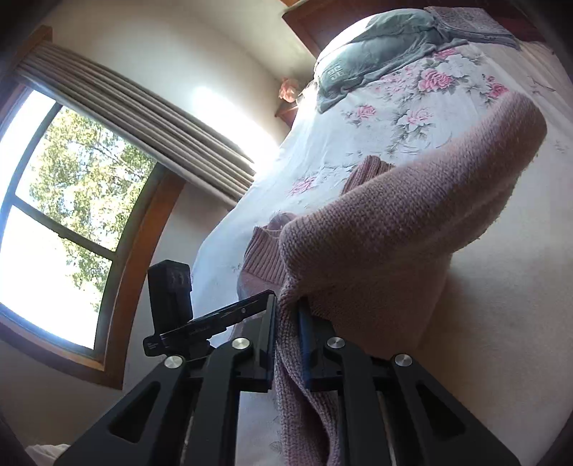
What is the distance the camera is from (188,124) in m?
1.01

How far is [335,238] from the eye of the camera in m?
0.10

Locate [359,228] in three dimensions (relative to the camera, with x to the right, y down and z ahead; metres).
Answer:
(0.032, -0.007, 0.094)

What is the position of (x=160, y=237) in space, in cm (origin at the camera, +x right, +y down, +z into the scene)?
(-72.6, -3.9, 112.4)

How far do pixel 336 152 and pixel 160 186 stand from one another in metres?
1.00

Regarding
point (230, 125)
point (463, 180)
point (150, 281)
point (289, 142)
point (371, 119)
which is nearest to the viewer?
point (463, 180)

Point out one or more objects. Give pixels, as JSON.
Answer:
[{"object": "window", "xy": [61, 201]}]

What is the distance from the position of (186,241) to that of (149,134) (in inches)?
26.27

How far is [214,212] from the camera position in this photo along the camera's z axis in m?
1.35

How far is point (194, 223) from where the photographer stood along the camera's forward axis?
1265 millimetres

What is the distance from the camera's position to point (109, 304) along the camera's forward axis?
36.42 inches

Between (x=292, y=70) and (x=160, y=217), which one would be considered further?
(x=292, y=70)

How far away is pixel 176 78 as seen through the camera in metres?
1.01

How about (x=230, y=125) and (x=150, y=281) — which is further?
(x=230, y=125)

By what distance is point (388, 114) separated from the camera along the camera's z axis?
602 mm

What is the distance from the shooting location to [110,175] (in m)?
0.93

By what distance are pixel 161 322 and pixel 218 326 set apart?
0.07 meters

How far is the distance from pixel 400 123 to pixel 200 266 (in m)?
0.80
